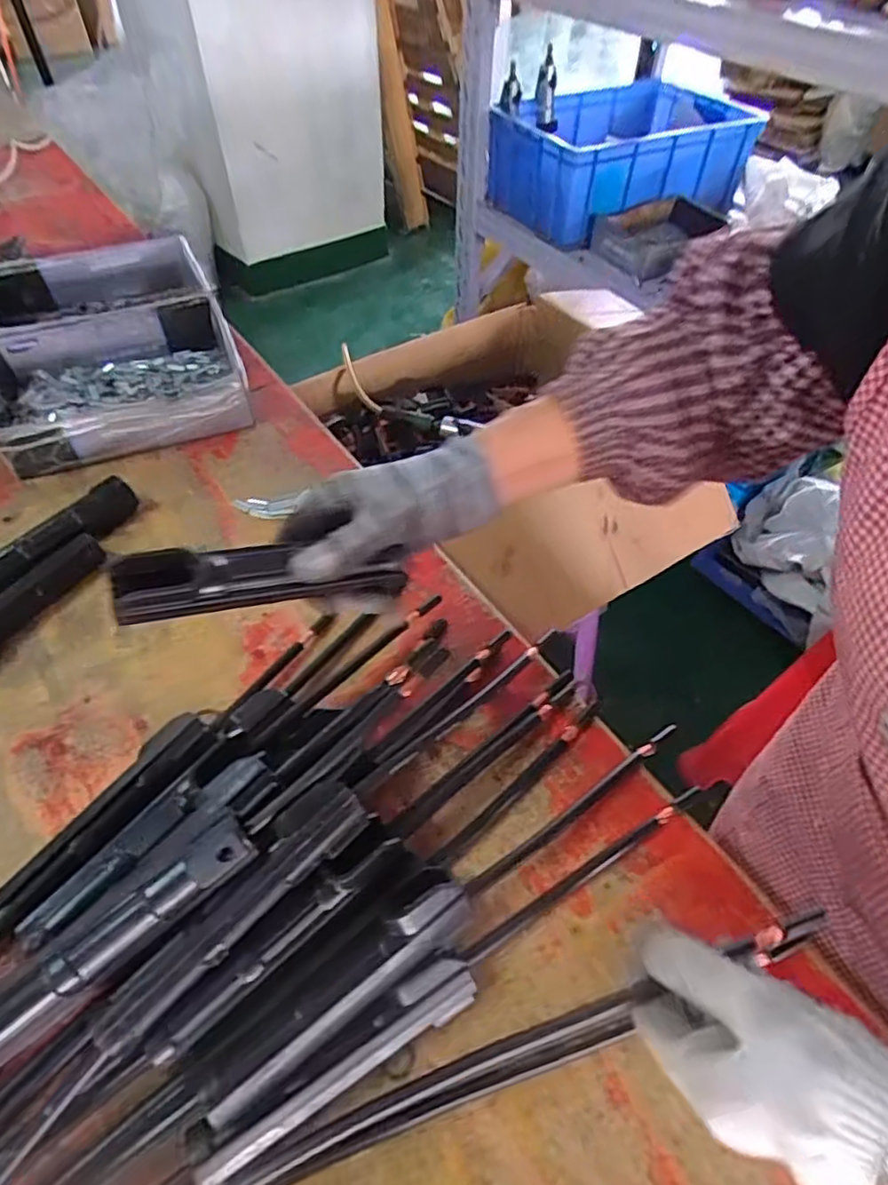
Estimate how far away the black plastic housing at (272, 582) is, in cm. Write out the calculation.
Endpoints: (111, 593), (403, 567)
Real size ≈ 15.9 cm
Size in pixels = √((403 − 111)² + (593 − 567)²) = 293 px
Focal length ≈ 640 px
Distance = focal length × real size / size in pixels = 640 × 15.9 / 293 = 34.7 cm
